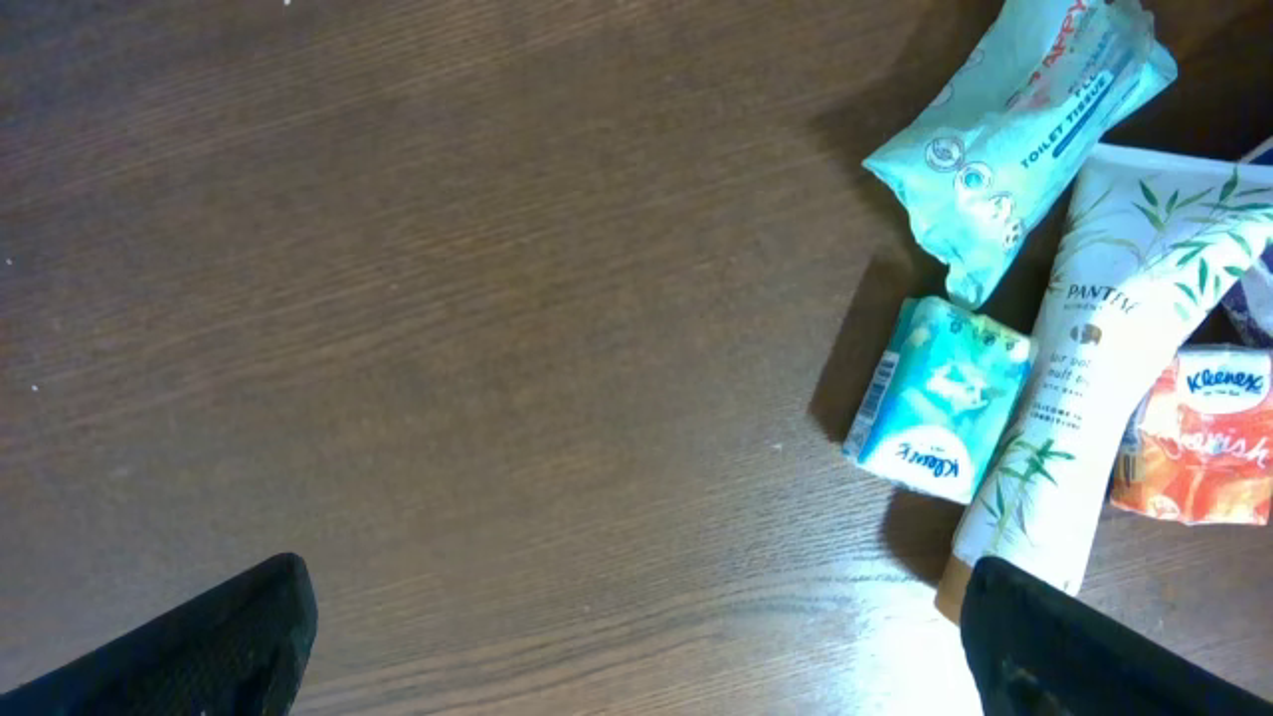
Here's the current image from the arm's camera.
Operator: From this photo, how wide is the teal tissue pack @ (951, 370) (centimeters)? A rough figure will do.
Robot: 5 centimeters
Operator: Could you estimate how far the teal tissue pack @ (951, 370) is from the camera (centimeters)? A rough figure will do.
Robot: 26 centimeters
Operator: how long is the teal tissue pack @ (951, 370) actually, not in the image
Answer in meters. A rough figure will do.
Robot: 0.08 meters
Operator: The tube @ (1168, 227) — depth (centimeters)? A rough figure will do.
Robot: 25 centimeters
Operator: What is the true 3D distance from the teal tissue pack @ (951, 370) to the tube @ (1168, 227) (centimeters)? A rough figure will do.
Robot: 10 centimeters
